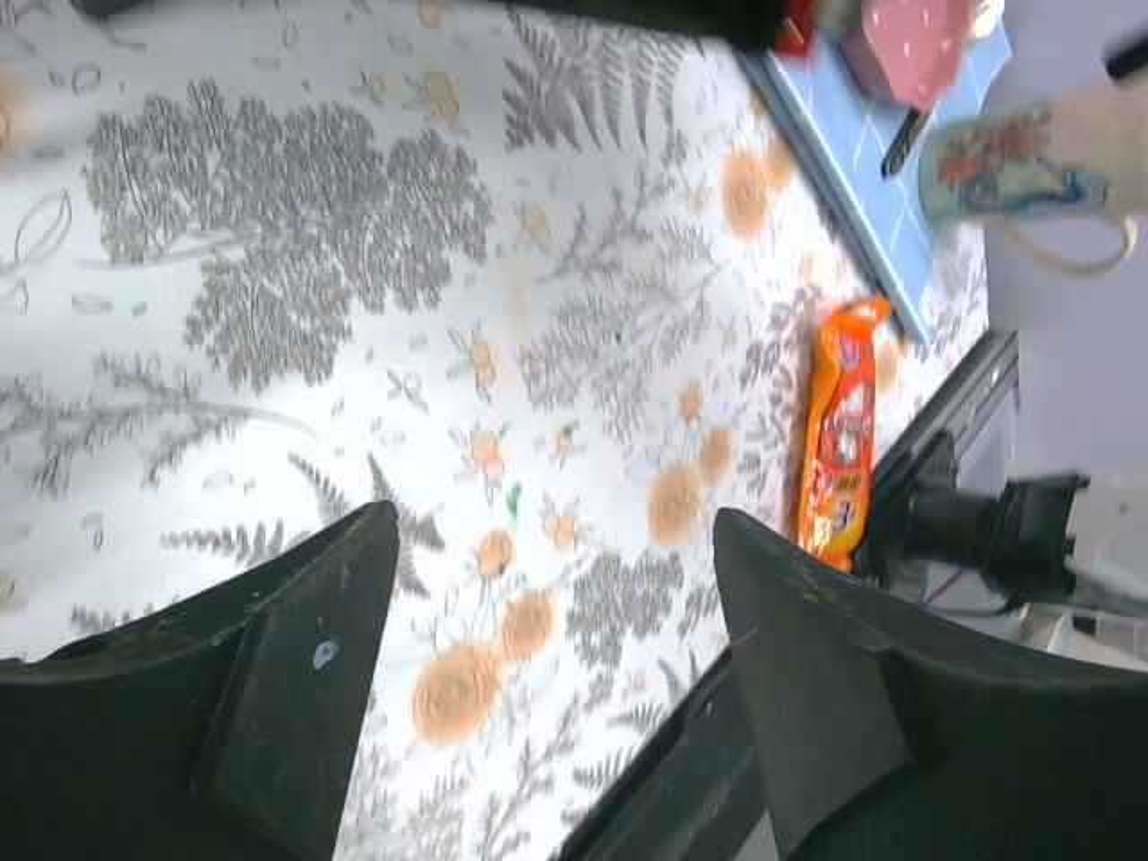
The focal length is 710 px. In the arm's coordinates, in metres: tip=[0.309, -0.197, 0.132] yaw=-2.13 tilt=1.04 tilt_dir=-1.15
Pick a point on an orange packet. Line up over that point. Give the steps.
Orange packet: at (843, 390)
Going straight down, the gripper lands at: (315, 470)
Error right in the image ≈ 0.331 m
Error up in the image ≈ 0.025 m
Image right, in the arm's axes = (cos(yaw), sin(yaw)) = (cos(-2.13), sin(-2.13)) = (-0.531, -0.848)
Image up, in the arm's axes = (-sin(yaw), cos(yaw)) = (0.848, -0.531)
Move = error right × image right + error up × image up = 0.331 × (-0.531, -0.848) + 0.025 × (0.848, -0.531) = (-0.155, -0.294) m
Goal = tip + move = (0.309, -0.197) + (-0.155, -0.294) = (0.154, -0.491) m
Length of the move = √((-0.155)² + (-0.294)²) = 0.332 m
Lined up to begin with (within 0.02 m)? 0.332 ≥ 0.02, so no
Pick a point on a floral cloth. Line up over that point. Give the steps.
Floral cloth: at (488, 268)
Going straight down, the gripper lands at: (315, 470)
Error right in the image ≈ 0.069 m
Error up in the image ≈ 0.073 m
Image right, in the arm's axes = (cos(yaw), sin(yaw)) = (cos(-2.13), sin(-2.13)) = (-0.531, -0.848)
Image up, in the arm's axes = (-sin(yaw), cos(yaw)) = (0.848, -0.531)
Move = error right × image right + error up × image up = 0.069 × (-0.531, -0.848) + 0.073 × (0.848, -0.531) = (0.025, -0.097) m
Goal = tip + move = (0.309, -0.197) + (0.025, -0.097) = (0.334, -0.294) m
Length of the move = √(0.025² + (-0.097)²) = 0.100 m
Lined up to begin with (within 0.02 m)? 0.100 ≥ 0.02, so no
